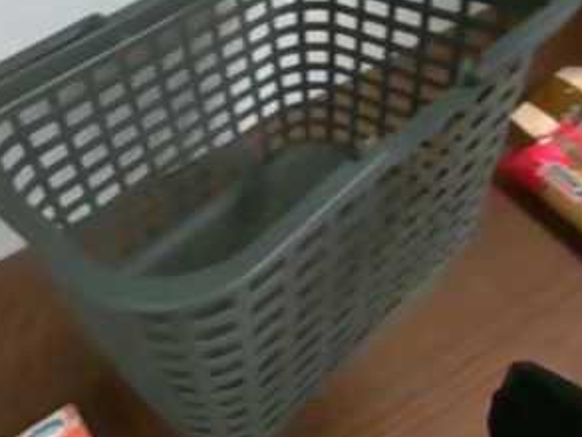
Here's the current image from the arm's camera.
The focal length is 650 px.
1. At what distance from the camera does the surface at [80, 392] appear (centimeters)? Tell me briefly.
Depth: 58.0 cm.
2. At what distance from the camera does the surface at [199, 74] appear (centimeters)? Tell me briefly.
Depth: 61.9 cm.
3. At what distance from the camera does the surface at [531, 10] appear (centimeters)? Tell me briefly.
Depth: 51.1 cm.
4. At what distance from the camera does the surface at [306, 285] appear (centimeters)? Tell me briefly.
Depth: 40.6 cm.
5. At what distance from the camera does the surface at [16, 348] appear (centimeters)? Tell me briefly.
Depth: 61.6 cm.
